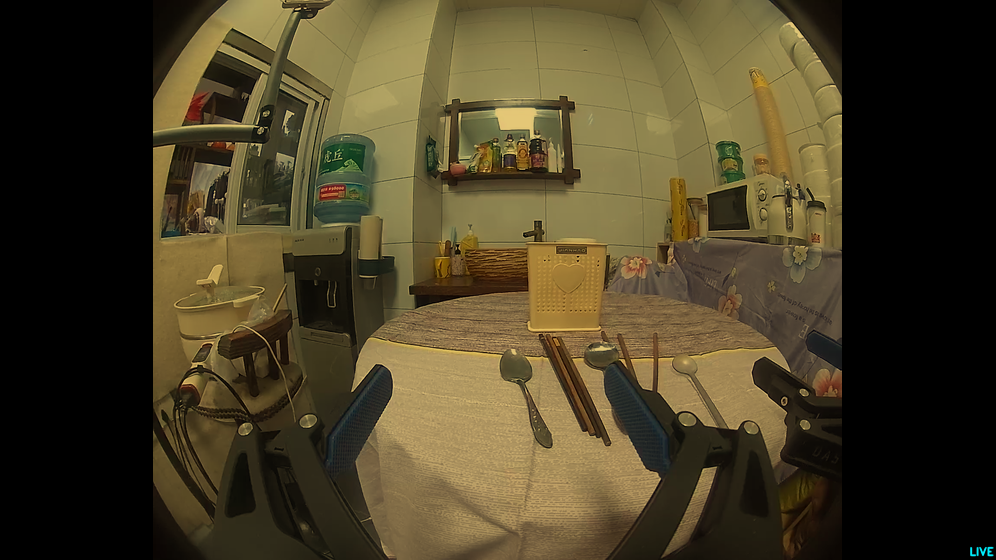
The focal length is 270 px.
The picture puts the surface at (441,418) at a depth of 21.6 cm.
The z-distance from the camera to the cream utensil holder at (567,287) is 44.2 cm.
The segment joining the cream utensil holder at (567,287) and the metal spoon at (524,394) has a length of 23.6 cm.
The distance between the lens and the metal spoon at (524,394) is 25.4 cm.
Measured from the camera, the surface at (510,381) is 28.6 cm away.
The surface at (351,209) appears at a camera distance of 93.6 cm.
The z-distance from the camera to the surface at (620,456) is 15.3 cm.
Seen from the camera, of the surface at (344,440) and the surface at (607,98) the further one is the surface at (607,98).
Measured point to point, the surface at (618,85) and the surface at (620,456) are 196.8 cm apart.
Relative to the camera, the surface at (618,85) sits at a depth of 122.9 cm.
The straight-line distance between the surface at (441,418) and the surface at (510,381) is 9.7 cm.
